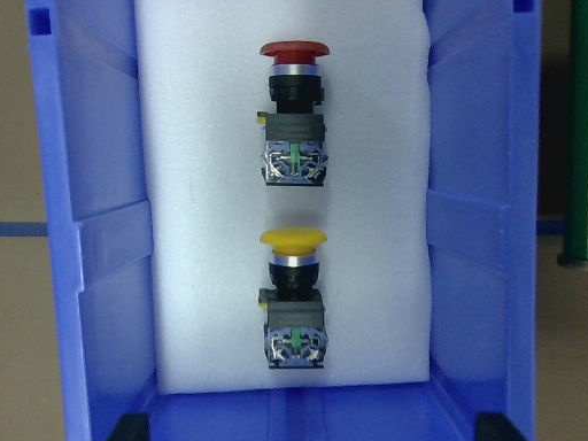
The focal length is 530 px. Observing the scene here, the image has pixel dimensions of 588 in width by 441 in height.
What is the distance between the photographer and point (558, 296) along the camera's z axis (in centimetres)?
31.6

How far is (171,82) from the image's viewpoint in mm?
288

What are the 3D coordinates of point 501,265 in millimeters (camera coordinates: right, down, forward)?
(84, 19, 220)

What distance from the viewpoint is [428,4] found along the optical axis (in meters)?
0.29

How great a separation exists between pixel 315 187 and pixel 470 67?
0.10 metres

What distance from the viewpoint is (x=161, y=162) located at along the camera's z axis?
292 millimetres

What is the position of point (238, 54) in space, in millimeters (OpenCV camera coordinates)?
(-30, -89, 287)

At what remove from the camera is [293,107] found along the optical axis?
26.9 centimetres

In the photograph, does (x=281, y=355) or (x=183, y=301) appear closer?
(x=281, y=355)

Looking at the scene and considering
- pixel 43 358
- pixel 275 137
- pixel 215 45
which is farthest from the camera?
pixel 43 358

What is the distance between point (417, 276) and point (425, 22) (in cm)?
14.0

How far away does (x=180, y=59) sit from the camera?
28.7 centimetres

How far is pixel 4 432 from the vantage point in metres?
0.33

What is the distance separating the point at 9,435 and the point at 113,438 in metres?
0.25

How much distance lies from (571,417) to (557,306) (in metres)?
0.07

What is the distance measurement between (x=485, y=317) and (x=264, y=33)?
0.593 ft

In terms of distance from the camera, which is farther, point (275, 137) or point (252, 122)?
point (252, 122)

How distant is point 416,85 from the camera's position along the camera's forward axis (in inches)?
11.64

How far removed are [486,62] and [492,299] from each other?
101mm

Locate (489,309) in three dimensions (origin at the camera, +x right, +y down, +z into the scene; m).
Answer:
(0.086, 0.039, 0.236)

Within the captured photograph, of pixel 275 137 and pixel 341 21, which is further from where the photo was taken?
pixel 341 21

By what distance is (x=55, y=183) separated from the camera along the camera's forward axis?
21.0cm

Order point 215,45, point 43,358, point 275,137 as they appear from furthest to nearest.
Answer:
point 43,358, point 215,45, point 275,137
